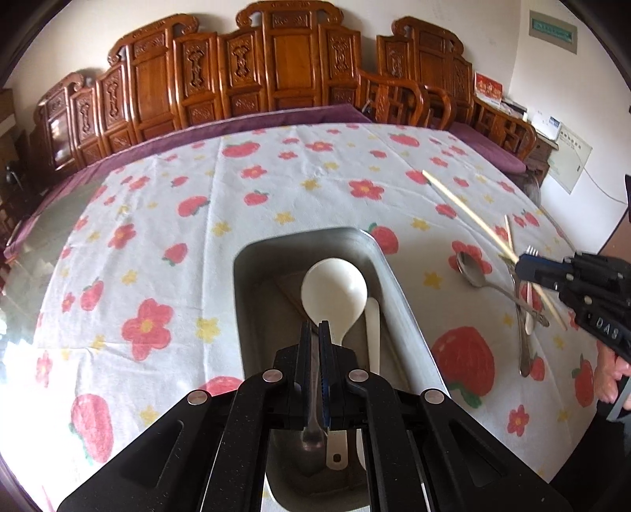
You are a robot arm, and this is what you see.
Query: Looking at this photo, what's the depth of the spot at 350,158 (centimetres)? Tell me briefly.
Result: The estimated depth of the spot at 350,158 from the camera is 41.3 cm.
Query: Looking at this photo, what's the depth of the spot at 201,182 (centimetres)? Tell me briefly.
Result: The estimated depth of the spot at 201,182 from the camera is 36.3 cm.
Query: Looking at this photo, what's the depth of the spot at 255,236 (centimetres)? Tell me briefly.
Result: The estimated depth of the spot at 255,236 from the camera is 28.2 cm.
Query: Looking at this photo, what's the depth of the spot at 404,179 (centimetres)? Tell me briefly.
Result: The estimated depth of the spot at 404,179 from the camera is 37.9 cm.
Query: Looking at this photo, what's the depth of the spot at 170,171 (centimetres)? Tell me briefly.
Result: The estimated depth of the spot at 170,171 from the camera is 40.0 cm.
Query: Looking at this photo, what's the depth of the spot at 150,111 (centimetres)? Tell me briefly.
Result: The estimated depth of the spot at 150,111 from the camera is 80.2 cm.
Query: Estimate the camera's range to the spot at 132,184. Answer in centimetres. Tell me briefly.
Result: The distance between the lens and the spot at 132,184 is 38.2 cm.
